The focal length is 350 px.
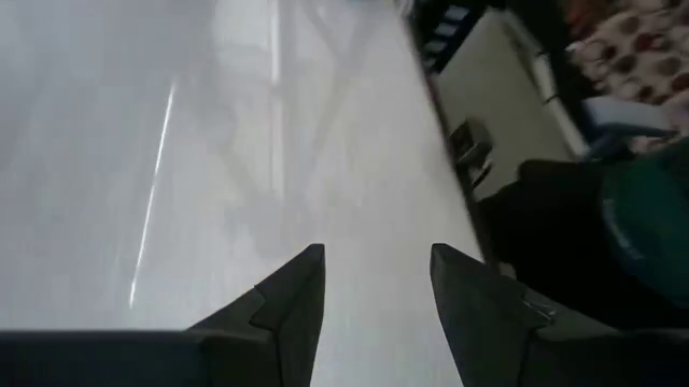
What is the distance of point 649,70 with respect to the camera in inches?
67.79

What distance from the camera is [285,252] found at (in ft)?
1.046

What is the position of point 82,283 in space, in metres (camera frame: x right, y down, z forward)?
(-0.194, 0.063, 0.253)

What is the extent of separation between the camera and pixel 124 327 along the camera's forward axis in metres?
0.248

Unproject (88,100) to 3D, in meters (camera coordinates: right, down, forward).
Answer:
(-0.245, -0.091, 0.326)

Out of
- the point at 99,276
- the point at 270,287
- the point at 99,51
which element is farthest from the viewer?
the point at 99,51

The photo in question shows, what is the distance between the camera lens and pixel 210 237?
302mm

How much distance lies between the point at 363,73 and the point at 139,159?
1.012 ft

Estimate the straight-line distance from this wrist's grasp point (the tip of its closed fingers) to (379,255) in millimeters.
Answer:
246

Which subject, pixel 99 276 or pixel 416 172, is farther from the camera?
pixel 416 172

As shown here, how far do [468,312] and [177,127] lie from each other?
0.344m

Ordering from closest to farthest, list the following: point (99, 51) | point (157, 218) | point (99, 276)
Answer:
point (99, 276), point (157, 218), point (99, 51)

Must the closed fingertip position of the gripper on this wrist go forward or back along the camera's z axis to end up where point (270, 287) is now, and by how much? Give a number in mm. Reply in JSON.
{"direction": "back", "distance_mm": 35}

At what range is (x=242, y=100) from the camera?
0.391 meters

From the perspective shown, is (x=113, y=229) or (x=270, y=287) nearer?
(x=270, y=287)

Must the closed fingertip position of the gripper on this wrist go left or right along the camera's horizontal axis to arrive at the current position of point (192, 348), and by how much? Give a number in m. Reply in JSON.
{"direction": "left", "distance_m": 0.026}

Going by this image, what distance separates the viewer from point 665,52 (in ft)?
5.441

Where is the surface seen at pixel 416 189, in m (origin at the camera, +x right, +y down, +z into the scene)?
(0.081, -0.009, 0.413)

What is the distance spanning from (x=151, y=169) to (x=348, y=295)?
212mm

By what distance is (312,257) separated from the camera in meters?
0.093

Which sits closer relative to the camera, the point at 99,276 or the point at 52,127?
the point at 99,276

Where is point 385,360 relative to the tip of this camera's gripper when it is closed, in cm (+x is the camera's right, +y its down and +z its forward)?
(2.3, 12.3, 19.2)

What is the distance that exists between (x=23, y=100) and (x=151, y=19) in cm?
16.9

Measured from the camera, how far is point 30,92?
1.019 feet

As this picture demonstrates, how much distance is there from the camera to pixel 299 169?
0.370m

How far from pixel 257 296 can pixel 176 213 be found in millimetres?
266

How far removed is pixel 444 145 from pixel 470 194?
77 mm
